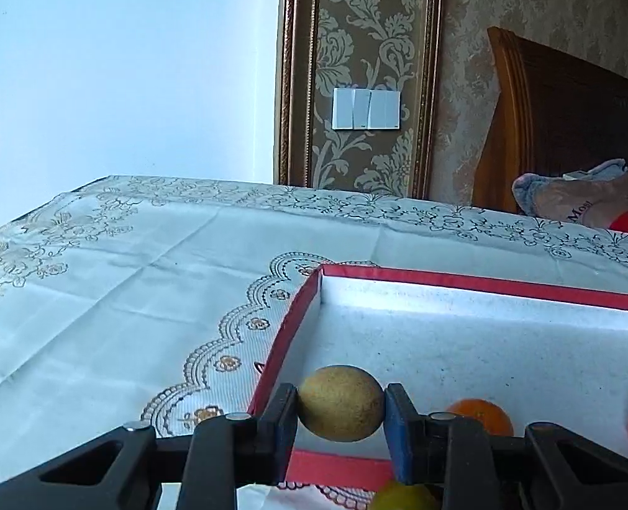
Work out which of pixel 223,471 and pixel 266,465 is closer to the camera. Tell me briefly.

It looks like pixel 223,471 is nearer.

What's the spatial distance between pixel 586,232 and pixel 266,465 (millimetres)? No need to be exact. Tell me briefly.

Roughly 649 mm in a straight line.

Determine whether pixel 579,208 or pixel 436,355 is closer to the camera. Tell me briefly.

Pixel 436,355, by the look of it.

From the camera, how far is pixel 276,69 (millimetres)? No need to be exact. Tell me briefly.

Roughly 859 mm.

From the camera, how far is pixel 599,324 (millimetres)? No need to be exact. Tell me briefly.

That's 346 mm.

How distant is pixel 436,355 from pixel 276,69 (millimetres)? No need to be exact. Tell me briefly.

About 714 mm.

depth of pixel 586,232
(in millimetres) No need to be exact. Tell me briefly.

The camera is 596 mm from pixel 586,232.

